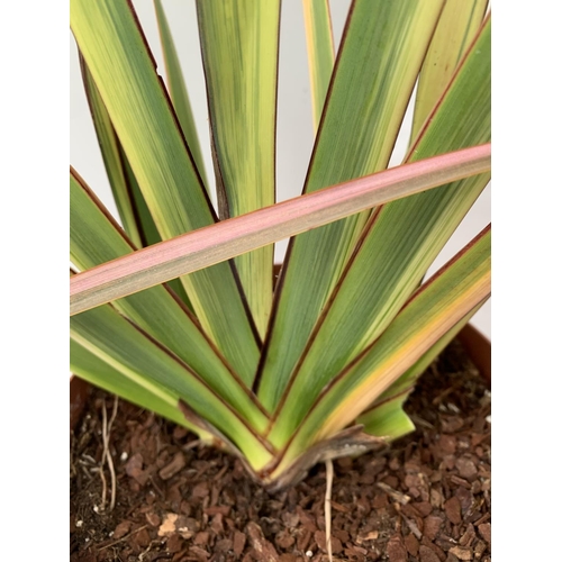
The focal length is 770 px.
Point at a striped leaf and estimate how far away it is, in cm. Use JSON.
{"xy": [396, 245], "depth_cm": 35.7}
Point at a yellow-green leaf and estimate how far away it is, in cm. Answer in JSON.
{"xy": [398, 346], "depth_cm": 39.0}
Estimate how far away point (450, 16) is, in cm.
38.6
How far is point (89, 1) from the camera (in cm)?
31.4
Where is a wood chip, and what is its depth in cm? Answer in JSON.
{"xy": [395, 493], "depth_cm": 44.8}
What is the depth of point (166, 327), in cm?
38.5
